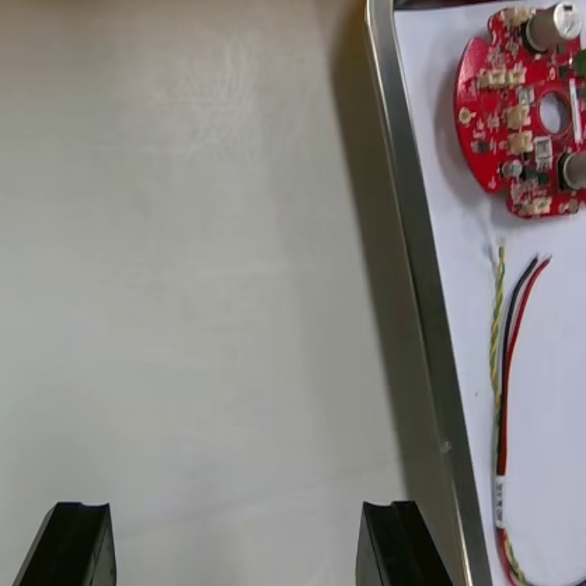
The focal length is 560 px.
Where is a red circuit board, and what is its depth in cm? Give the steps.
Position in the image: (498, 97)
Edges: (520, 9), (520, 215)
Apparent size = 215 - 9 = 206 px
Actual size ~ 8.7 cm
Depth = focal length * actual size / apparent size = 560 * 8.7 / 206 = 23.7 cm
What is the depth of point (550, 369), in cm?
25.1
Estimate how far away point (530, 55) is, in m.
0.232
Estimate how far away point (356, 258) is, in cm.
23.6
